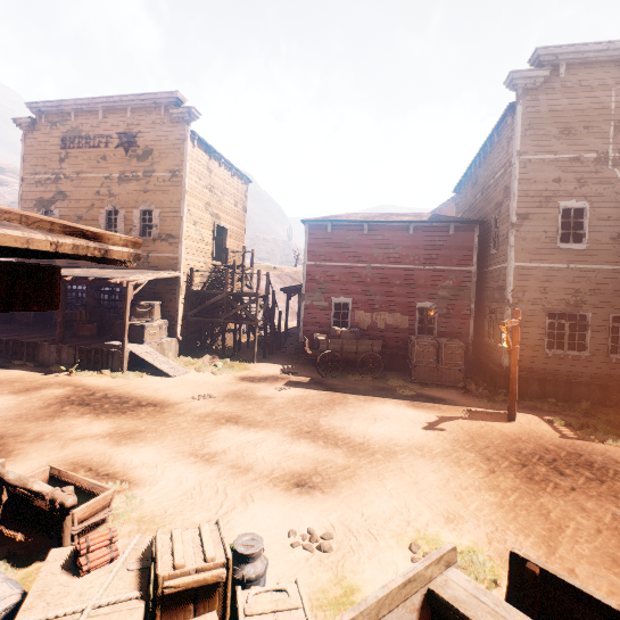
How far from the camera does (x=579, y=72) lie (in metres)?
13.0

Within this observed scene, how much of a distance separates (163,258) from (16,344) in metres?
6.96

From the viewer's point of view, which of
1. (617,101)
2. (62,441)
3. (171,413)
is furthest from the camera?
(617,101)

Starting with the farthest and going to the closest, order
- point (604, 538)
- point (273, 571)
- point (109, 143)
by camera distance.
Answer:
point (109, 143) → point (604, 538) → point (273, 571)

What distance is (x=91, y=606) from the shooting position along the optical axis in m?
3.11

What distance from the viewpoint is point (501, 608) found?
8.54 feet

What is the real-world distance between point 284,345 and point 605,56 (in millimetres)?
18484

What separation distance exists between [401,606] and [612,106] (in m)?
17.2

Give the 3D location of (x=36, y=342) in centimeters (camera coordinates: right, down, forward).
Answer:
(-1114, 132, 1462)

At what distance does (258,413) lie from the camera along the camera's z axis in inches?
421

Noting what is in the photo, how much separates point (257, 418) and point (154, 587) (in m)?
6.84

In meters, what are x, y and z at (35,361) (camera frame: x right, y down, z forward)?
(-11.18, 2.06, 14.66)

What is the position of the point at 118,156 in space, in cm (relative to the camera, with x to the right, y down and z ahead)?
(-981, -787, 1794)

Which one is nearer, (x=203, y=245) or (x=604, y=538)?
(x=604, y=538)

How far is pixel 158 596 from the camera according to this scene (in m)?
3.27

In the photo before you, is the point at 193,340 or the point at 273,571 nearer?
the point at 273,571

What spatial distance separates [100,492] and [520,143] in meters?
16.3

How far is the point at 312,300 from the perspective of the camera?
1831 cm

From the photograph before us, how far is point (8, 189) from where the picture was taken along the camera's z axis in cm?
6677

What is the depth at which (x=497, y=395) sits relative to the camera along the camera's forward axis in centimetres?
1410

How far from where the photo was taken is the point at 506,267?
46.0 ft

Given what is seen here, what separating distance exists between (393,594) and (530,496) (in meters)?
5.97
